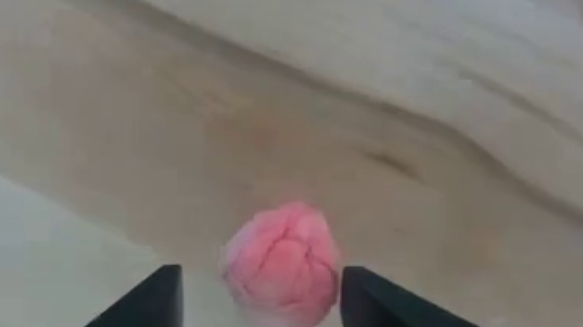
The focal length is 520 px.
1. Are the camera and the spot at pixel x=446, y=283 separated by more than 0.1 m? Return a boolean.
true
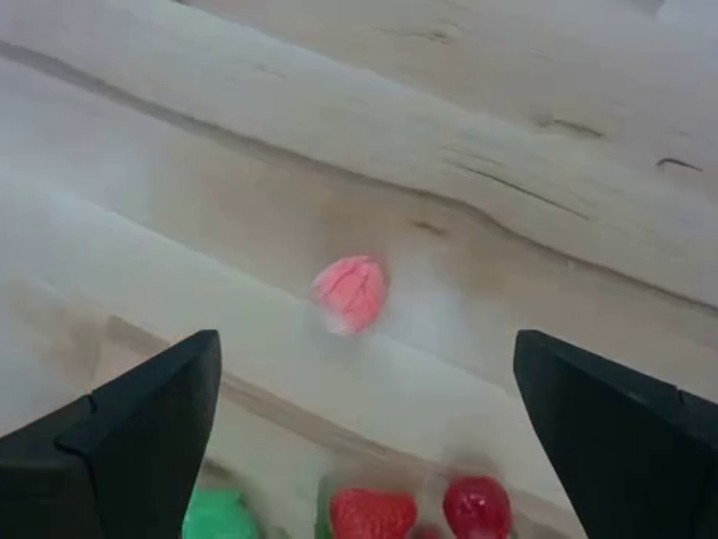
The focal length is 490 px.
2. Are the camera and the spot at pixel x=503, y=265 separated by more than 0.1 m? Return a boolean.
true
